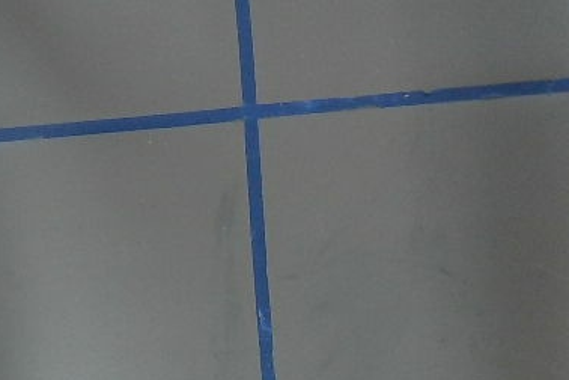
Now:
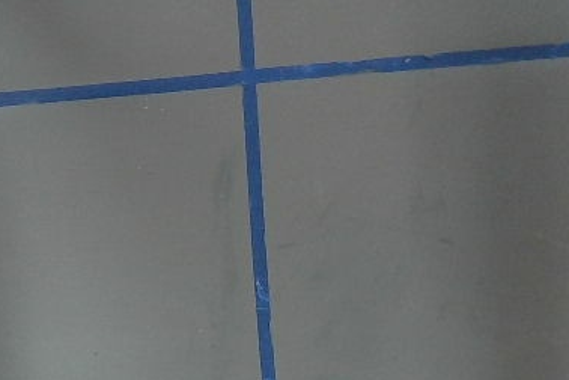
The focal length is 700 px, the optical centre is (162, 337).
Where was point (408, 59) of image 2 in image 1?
[407, 95]
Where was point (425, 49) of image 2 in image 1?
[423, 84]
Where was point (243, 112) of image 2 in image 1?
[244, 146]
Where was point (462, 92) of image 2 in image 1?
[460, 127]
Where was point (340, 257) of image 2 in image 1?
[342, 288]
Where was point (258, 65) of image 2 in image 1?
[259, 101]
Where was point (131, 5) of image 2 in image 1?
[135, 42]
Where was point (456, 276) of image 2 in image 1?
[457, 307]
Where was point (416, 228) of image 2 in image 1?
[416, 260]
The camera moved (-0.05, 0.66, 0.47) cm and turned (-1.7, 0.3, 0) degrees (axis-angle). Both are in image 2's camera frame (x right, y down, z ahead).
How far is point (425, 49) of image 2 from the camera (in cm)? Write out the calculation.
In image 1: (423, 84)
Lens distortion: small
Corrected for the turn = (423, 84) rotated by (1.7, -0.3, 0) degrees = (422, 61)
Parallax in y = 61 - 49 = 12 px
Pixels from centre = 61 - 337 = -276 px
Depth = (focal length * move down - pixels from centre * move ahead) / parallax = (700 * 0.66 - (-276) * 0.47) / 12 = (462 - (-129.72)) / 12 = 591.72 / 12 = 49.3 cm
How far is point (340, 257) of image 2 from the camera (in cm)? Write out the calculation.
In image 1: (342, 288)
Lens distortion: small
Corrected for the turn = (342, 288) rotated by (1.7, -0.3, 0) degrees = (339, 267)
Parallax in y = 267 - 257 = 10 px
Pixels from centre = 267 - 337 = -70 px
Depth = (focal length * move down - pixels from centre * move ahead) / parallax = (700 * 0.66 - (-70) * 0.47) / 10 = (462 - (-32.9)) / 10 = 494.9 / 10 = 49.5 cm
